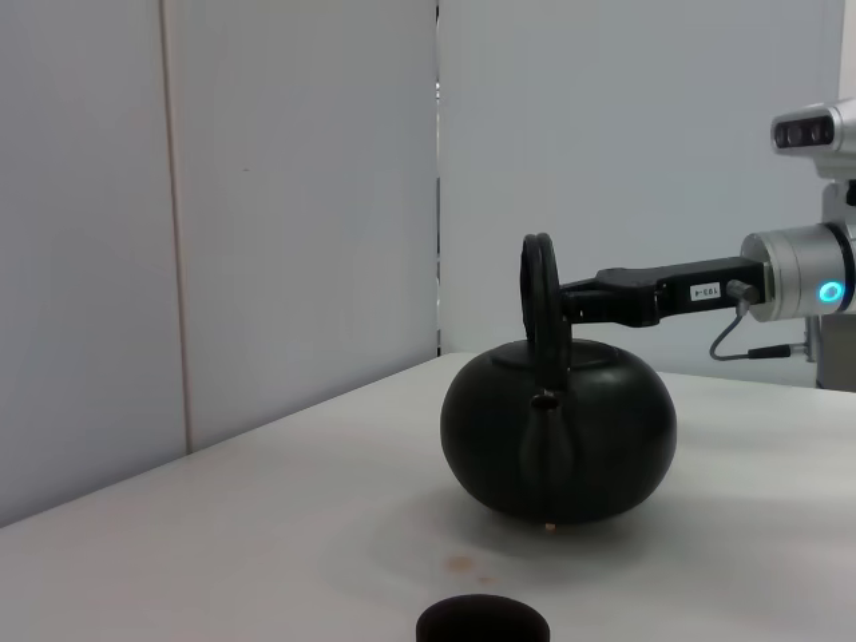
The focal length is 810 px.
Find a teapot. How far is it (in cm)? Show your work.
Location: (559, 431)
Edges: (454, 471), (613, 346)
Apparent span = sqrt((613 - 454)^2 + (471 - 346)^2) = 202 px
Physical span: about 11.4 cm
Depth = focal length * physical span / apparent span = 810 * 11.4 / 202 = 45.7 cm
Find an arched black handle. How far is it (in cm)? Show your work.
Location: (549, 333)
Edges: (528, 235), (559, 389)
Apparent span = sqrt((559 - 528)^2 + (389 - 235)^2) = 157 px
Physical span: about 8.3 cm
Depth = focal length * physical span / apparent span = 810 * 8.3 / 157 = 42.8 cm
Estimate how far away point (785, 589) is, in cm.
39.5
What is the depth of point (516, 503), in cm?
43.4
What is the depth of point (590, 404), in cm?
42.2
